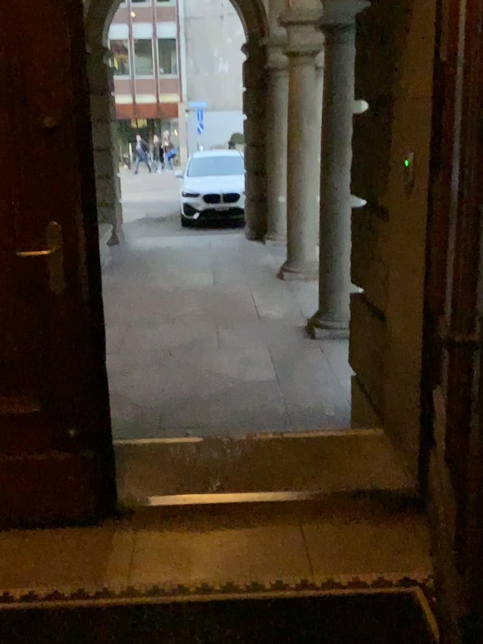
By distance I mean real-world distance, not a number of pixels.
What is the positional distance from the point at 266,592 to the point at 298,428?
3.91 ft

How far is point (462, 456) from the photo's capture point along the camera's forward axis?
71.1 inches

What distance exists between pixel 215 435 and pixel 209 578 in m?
0.98

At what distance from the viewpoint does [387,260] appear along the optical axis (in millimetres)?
3260

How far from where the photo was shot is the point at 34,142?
2.43 m

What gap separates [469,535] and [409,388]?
4.66ft

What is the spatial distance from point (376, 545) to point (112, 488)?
1.01 meters

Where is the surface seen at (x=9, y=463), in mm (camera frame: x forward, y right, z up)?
(2724, -841, -513)

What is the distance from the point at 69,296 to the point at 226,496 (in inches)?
38.8

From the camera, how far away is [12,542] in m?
2.65

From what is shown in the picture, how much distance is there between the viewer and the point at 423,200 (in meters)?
2.36

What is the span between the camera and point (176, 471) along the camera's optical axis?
10.2 feet

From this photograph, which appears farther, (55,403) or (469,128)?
(55,403)

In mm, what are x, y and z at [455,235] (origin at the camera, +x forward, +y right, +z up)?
(2082, 585, 237)

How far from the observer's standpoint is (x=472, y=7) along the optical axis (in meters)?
1.62

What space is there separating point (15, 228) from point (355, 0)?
7.99 ft

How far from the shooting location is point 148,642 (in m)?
2.17

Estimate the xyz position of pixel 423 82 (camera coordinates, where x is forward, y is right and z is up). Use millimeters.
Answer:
(2633, 634, 839)

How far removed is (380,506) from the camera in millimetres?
2851
